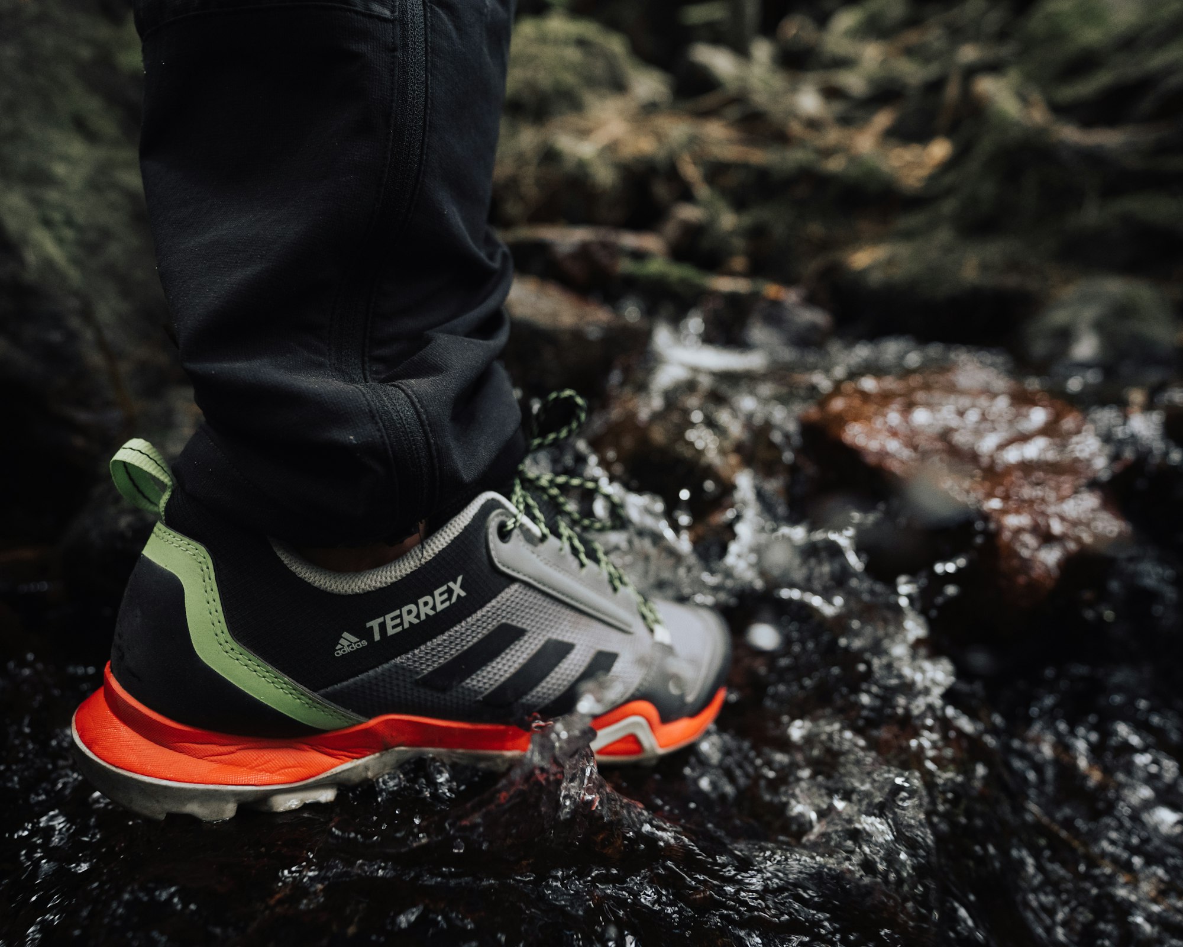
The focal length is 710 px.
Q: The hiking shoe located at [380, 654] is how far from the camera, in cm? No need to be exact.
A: 30 centimeters
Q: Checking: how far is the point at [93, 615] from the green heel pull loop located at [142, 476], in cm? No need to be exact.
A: 18 centimeters
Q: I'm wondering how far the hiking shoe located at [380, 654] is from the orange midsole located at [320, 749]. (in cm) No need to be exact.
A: 5 centimeters
